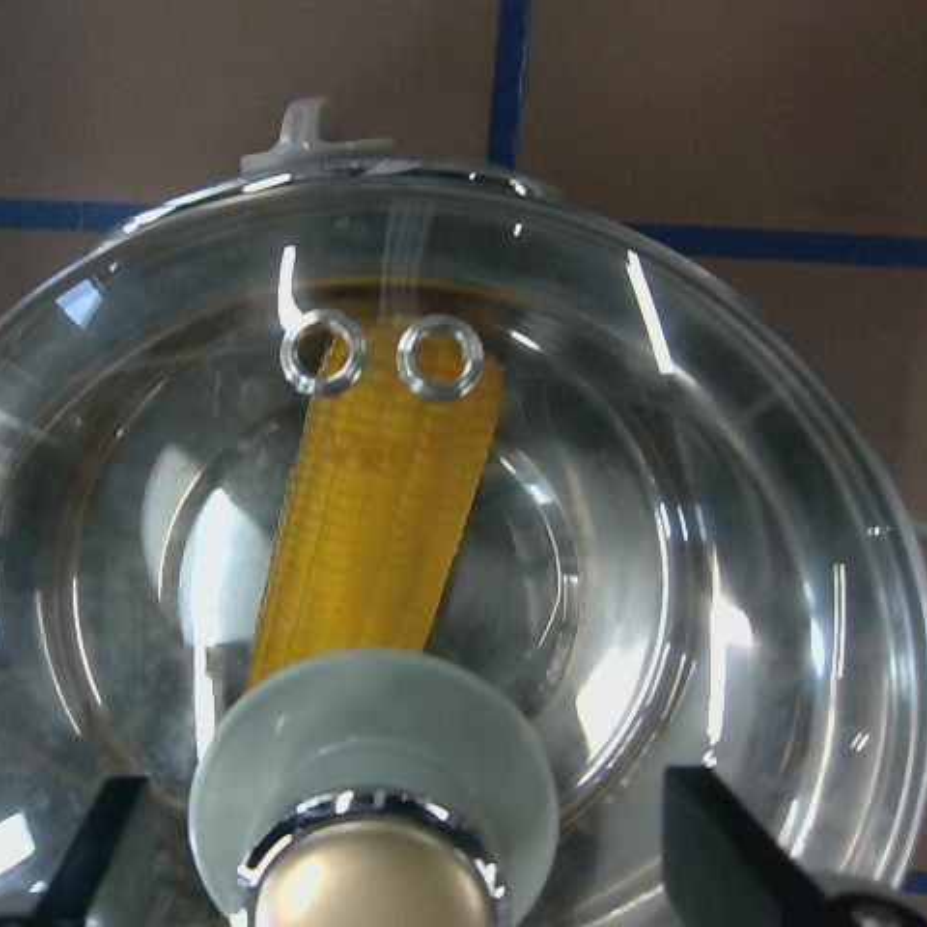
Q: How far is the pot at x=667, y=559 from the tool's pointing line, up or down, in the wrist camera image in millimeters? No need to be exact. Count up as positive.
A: +21
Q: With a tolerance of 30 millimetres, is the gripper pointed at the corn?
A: no
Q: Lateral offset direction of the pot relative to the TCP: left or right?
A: right
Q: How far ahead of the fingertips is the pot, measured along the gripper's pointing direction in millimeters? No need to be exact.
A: 103
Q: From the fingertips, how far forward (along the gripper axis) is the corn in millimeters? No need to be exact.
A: 68
